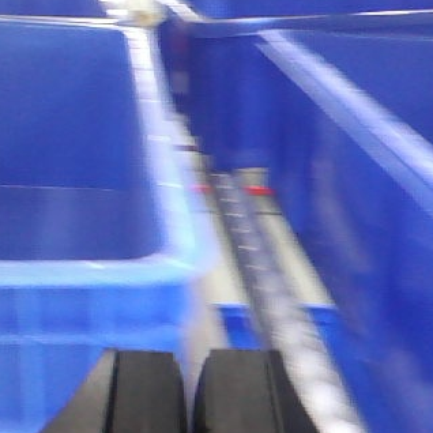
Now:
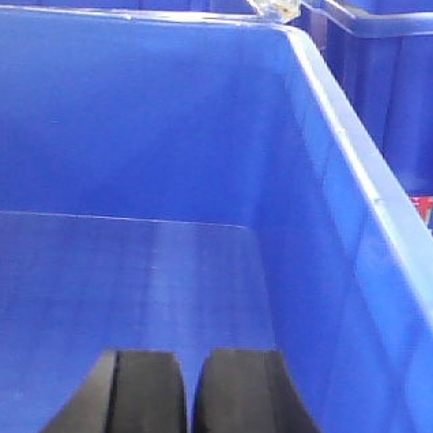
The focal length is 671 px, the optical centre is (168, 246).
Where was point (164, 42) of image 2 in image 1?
[38, 41]
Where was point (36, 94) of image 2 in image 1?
out of view
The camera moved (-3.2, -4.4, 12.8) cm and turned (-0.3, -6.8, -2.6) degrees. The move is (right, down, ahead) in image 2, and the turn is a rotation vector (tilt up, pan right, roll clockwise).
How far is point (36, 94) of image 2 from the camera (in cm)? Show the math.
In image 1: out of view, so can't triangulate
Depth ≈ 49.3 cm
